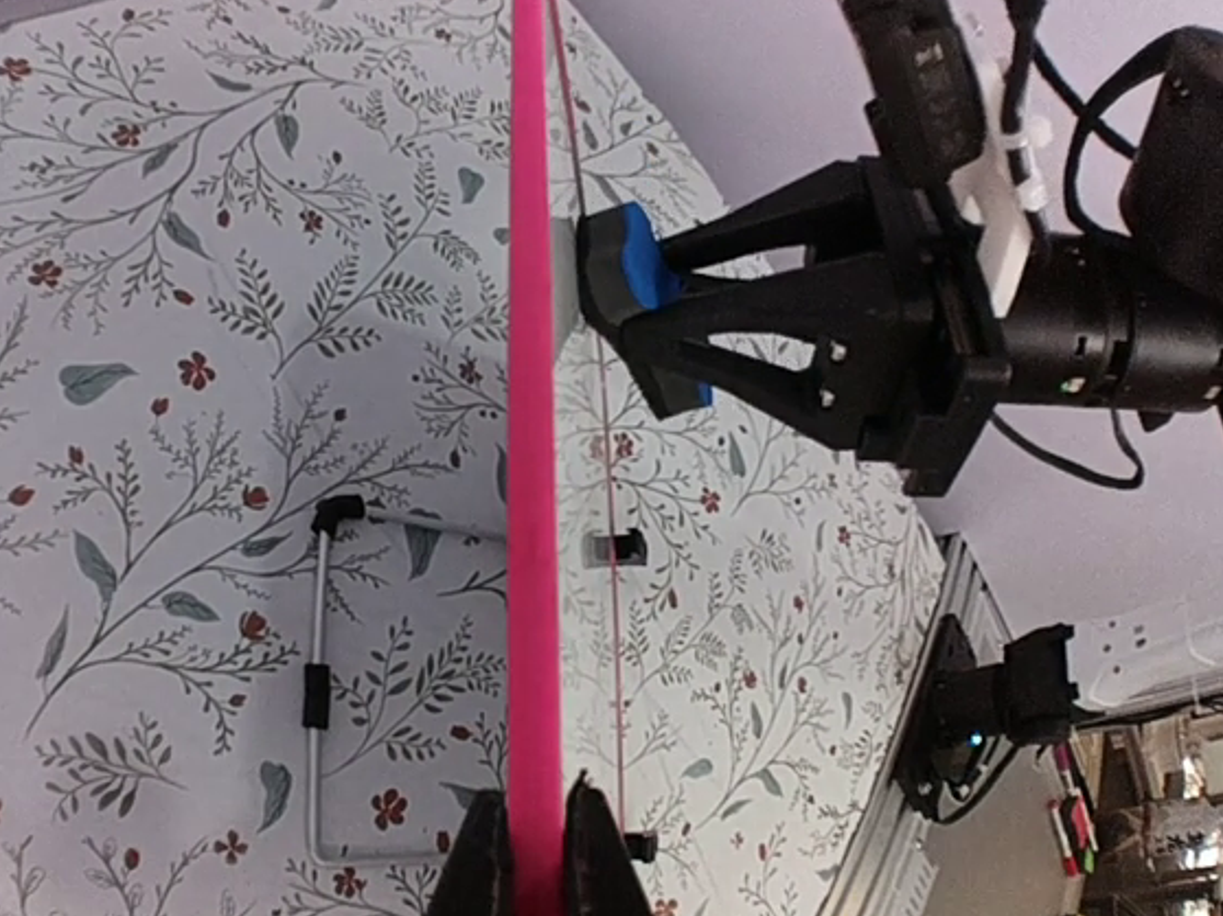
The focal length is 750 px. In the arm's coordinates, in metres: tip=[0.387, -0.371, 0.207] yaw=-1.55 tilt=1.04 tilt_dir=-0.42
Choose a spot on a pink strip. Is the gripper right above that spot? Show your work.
Pink strip: at (533, 570)
Going straight down, the gripper lands at: (215, 772)
Offset right in the picture ≈ -0.012 m (measured parallel to the ground, though from here the point appears right of the landing spot)
Offset up in the picture ≈ 0.030 m
Picture right, in the arm's axes = (cos(yaw), sin(yaw)) = (cos(-1.55), sin(-1.55)) = (0.021, -1.000)
Picture up, in the arm's axes = (-sin(yaw), cos(yaw)) = (1.000, 0.021)
Move = offset right · picture right + offset up · picture up = -0.012 · (0.021, -1.000) + 0.030 · (1.000, 0.021) = (0.030, 0.013) m
Target = tip + move = (0.387, -0.371) + (0.030, 0.013) = (0.417, -0.358) m
Distance to move = √(0.030² + 0.013²) = 0.033 m
Lined up (within 0.02 m)? 0.033 ≥ 0.02, so no
